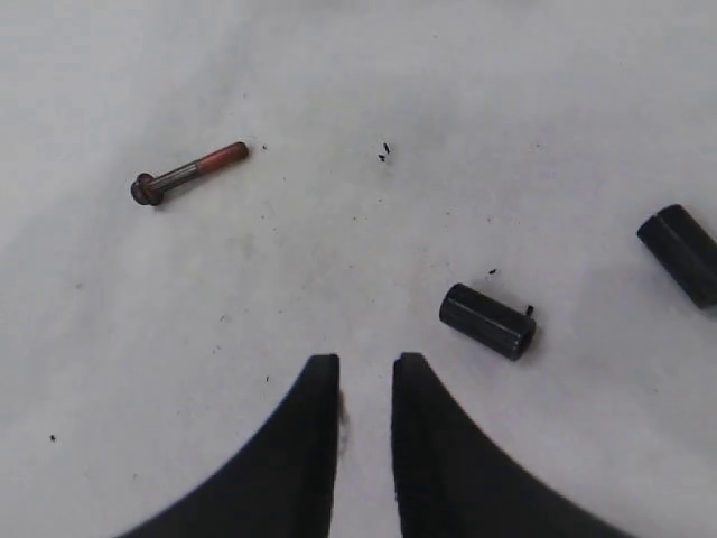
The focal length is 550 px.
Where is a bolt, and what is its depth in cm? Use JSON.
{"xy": [191, 172], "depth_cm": 31.1}
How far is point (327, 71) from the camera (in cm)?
29.8
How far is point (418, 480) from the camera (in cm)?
8.2
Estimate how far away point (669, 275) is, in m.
0.198
